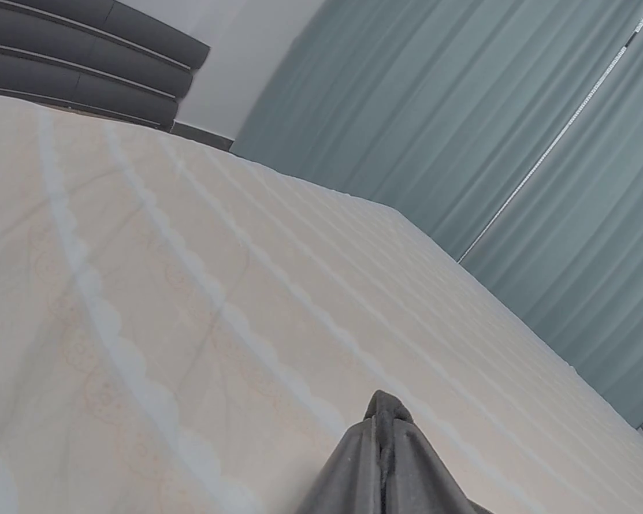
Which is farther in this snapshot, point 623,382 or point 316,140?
point 316,140

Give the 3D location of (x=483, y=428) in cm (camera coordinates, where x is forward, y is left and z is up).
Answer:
(22.8, -14.7, -16.4)

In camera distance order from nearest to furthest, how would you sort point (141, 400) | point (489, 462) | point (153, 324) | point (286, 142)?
1. point (141, 400)
2. point (153, 324)
3. point (489, 462)
4. point (286, 142)

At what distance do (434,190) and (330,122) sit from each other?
749 millimetres

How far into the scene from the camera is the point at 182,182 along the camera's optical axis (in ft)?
1.03

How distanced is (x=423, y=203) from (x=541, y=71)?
87.1cm

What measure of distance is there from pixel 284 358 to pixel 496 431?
0.23 m

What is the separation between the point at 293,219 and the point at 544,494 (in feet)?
1.41

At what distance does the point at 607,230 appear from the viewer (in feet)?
3.02

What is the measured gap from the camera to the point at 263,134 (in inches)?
77.77

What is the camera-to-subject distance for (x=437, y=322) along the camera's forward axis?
392 mm

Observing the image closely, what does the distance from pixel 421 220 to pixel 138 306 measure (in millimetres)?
1375

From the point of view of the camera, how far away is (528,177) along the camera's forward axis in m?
1.10

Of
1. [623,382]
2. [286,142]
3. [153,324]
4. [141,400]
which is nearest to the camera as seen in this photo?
[141,400]

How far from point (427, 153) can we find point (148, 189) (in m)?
1.36

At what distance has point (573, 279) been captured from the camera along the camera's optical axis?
1.01m

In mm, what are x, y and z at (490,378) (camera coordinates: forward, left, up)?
(330, -216, -160)

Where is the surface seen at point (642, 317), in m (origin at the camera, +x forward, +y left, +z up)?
(0.831, -1.406, -0.260)

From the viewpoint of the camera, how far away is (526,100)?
108.2cm

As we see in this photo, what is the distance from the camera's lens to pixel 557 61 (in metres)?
0.97

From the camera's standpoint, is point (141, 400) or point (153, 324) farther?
point (153, 324)

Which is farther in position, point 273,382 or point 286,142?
point 286,142

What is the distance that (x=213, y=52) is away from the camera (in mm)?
1546
